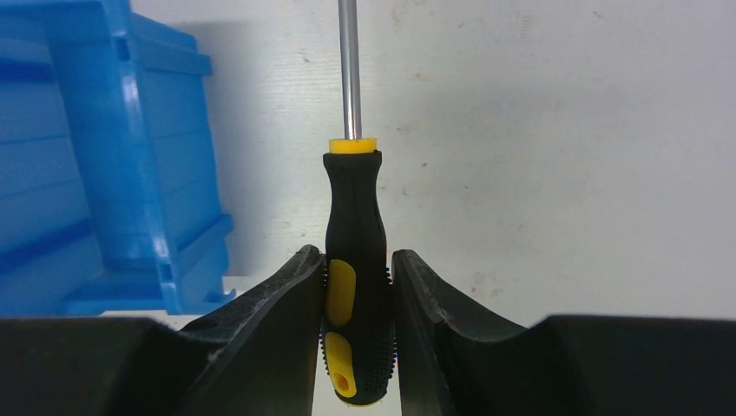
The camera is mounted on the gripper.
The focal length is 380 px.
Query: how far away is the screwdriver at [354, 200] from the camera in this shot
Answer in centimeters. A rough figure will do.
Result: The screwdriver at [354, 200] sits about 12cm away.
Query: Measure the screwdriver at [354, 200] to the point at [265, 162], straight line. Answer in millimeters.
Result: 233mm or so.
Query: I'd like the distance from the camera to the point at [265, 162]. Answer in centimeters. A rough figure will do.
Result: Roughly 34cm from the viewpoint.
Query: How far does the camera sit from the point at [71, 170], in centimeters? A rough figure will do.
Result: Around 33cm.
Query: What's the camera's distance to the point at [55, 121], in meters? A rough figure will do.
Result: 0.32m, roughly.
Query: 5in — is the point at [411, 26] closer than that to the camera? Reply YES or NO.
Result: NO
